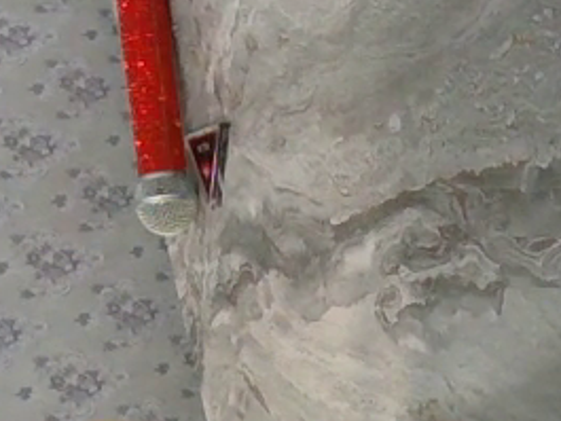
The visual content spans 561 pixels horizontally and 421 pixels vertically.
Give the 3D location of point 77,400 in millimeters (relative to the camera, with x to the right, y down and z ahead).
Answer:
(-180, 169, 712)

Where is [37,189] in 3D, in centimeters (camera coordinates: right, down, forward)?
(-22.5, -1.9, 76.5)

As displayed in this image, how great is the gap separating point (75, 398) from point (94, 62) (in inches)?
13.19

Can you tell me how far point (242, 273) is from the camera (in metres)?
0.62

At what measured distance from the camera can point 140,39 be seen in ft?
2.15

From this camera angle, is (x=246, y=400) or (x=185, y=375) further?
(x=185, y=375)

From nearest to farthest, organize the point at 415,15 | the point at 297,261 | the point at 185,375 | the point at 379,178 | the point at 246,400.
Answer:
the point at 415,15 → the point at 379,178 → the point at 297,261 → the point at 246,400 → the point at 185,375

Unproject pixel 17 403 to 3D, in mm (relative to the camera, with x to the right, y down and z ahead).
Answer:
(-227, 166, 690)

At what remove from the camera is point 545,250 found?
0.35 meters

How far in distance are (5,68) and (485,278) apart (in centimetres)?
56.4

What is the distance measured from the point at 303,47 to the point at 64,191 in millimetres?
351

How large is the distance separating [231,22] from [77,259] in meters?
0.29

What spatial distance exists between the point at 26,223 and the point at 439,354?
459 millimetres

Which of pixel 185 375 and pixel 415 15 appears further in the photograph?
pixel 185 375

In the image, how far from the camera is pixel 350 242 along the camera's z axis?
0.48 m

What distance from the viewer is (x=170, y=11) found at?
0.68 m

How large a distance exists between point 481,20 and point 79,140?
0.51m

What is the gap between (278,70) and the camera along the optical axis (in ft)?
1.77

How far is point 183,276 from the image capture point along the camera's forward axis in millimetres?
722

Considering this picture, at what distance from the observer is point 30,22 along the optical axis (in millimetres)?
822

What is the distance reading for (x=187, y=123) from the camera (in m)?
0.67

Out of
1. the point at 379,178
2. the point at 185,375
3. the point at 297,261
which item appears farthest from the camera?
the point at 185,375
